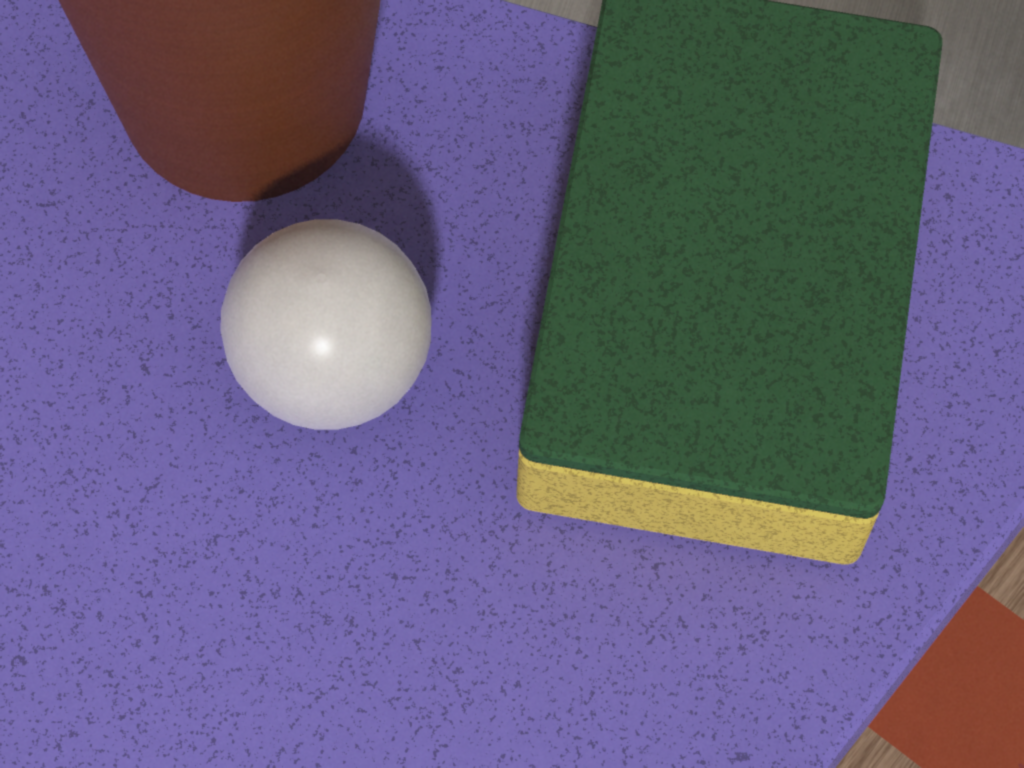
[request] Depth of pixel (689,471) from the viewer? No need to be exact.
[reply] 19 inches
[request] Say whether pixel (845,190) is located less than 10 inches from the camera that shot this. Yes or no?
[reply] no
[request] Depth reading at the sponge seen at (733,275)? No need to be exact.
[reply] 20 inches
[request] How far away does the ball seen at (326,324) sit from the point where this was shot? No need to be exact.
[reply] 19 inches
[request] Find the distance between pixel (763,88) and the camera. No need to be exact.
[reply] 20 inches
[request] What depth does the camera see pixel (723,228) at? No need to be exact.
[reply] 20 inches
